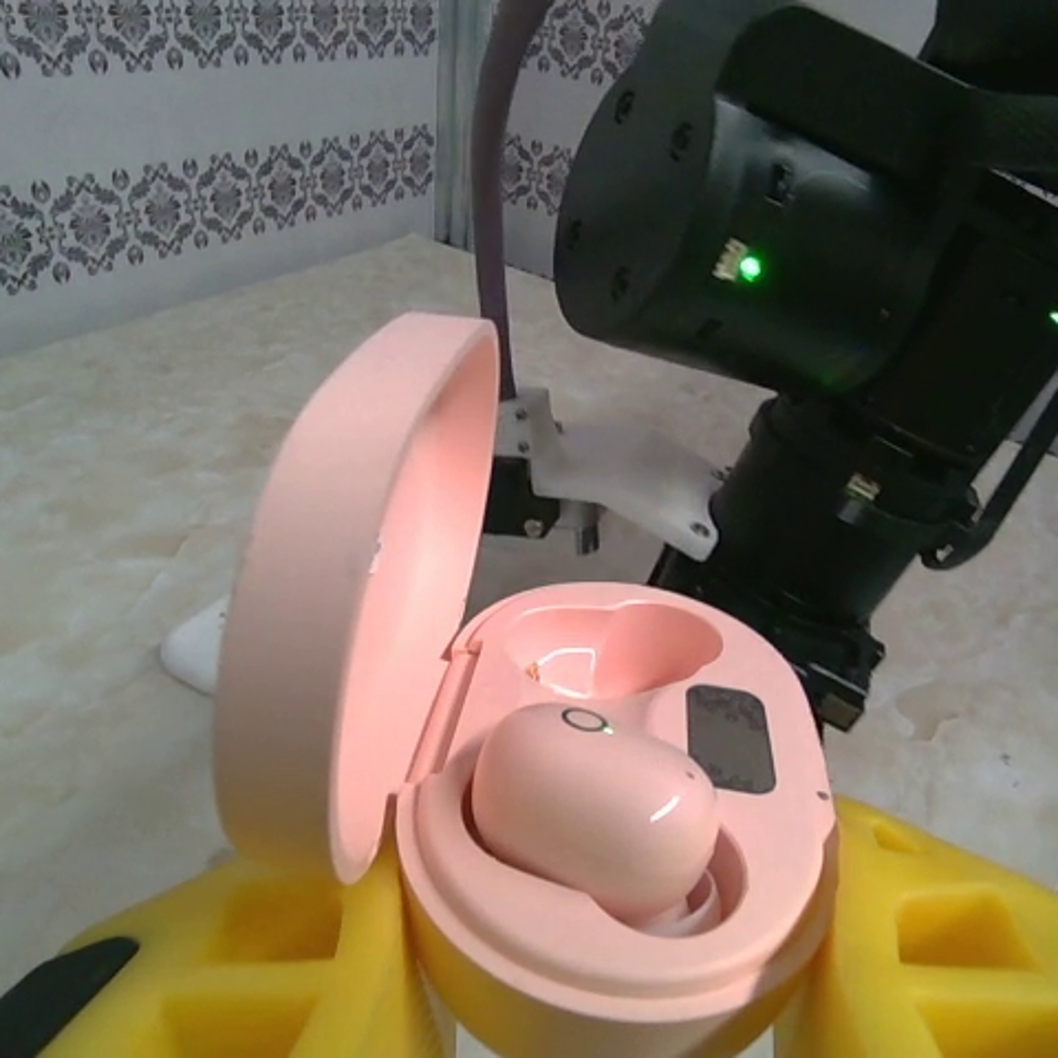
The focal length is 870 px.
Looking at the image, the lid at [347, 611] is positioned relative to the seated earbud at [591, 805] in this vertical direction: up.
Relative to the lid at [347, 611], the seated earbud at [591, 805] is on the right in the image.
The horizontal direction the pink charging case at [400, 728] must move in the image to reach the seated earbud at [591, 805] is right.
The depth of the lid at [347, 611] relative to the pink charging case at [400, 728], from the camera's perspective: closer.
